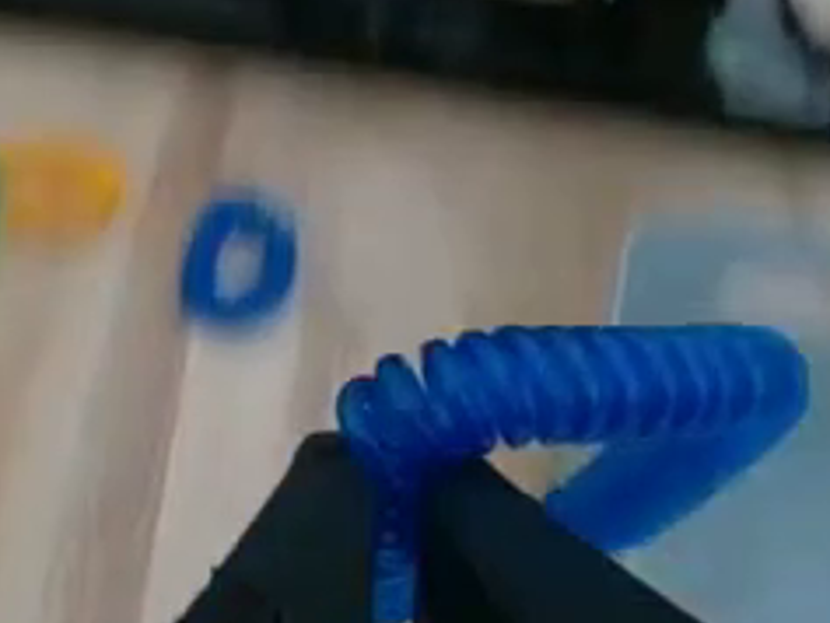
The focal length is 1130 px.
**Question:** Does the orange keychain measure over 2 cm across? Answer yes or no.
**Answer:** Yes

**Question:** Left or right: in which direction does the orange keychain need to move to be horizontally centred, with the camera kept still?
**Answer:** right

